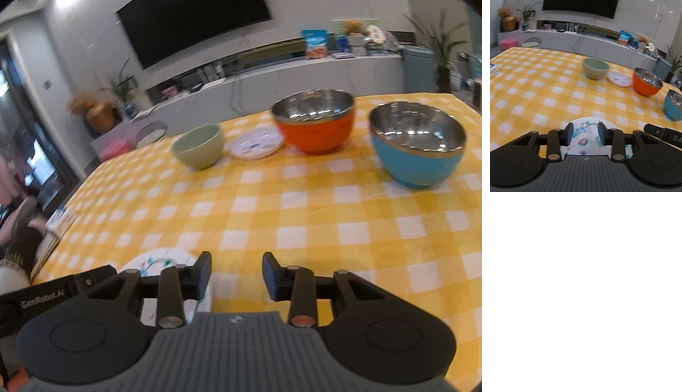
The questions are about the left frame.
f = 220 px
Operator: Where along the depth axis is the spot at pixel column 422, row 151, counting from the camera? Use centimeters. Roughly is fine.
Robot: 14 centimeters.
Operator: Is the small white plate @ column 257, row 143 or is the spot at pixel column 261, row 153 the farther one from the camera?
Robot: The small white plate @ column 257, row 143 is farther.
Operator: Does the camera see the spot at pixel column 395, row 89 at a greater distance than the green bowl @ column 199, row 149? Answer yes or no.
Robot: yes
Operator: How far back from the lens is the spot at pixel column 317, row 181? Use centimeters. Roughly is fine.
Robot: The depth is 26 centimeters.
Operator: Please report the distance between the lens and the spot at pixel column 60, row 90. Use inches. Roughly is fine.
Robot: Roughly 69 inches from the viewpoint.
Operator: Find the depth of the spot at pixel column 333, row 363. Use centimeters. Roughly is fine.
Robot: About 4 centimeters.
